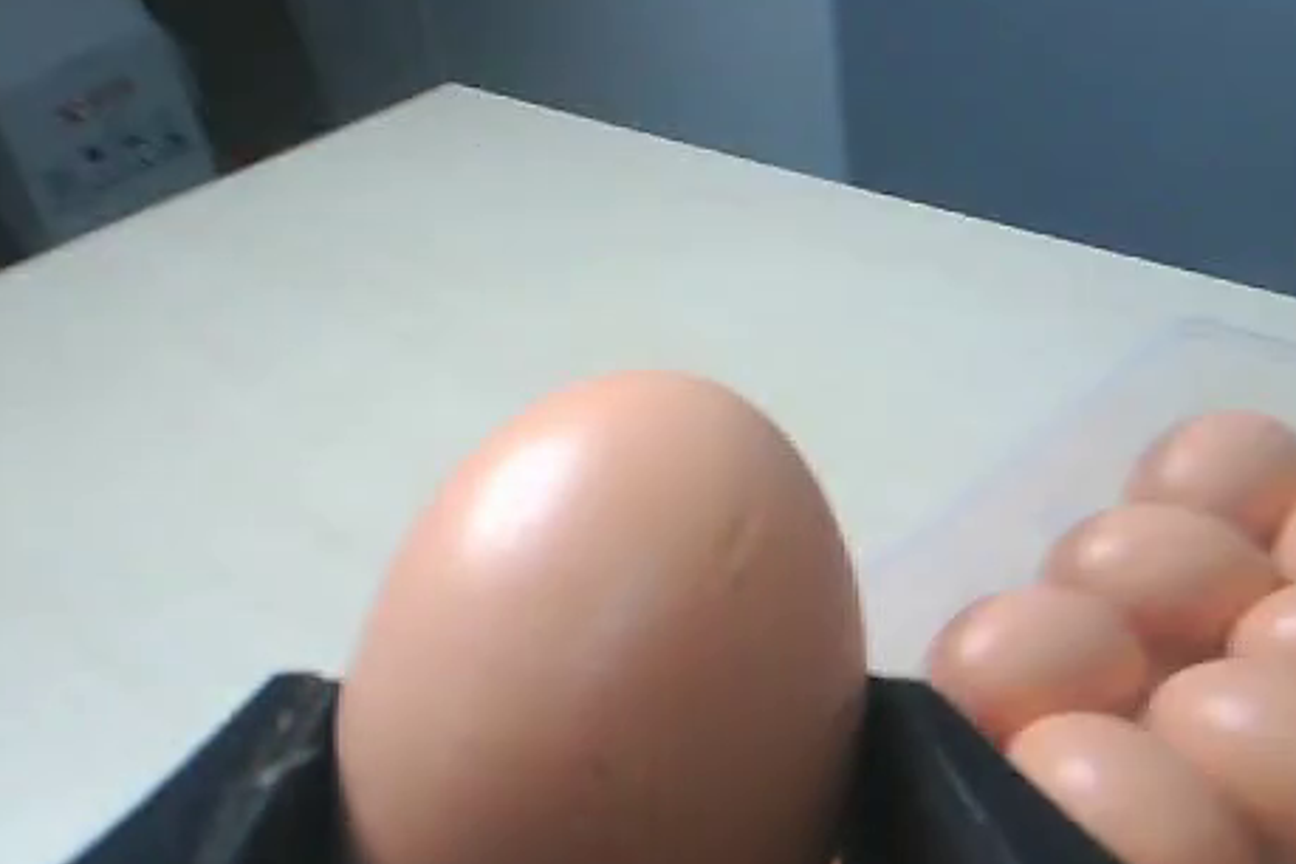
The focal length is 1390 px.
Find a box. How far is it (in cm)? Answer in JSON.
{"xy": [24, 91], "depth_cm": 145.0}
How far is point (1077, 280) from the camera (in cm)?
59.0
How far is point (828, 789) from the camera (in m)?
0.11
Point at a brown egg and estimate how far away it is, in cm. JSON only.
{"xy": [605, 693], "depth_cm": 9.8}
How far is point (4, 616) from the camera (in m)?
0.49
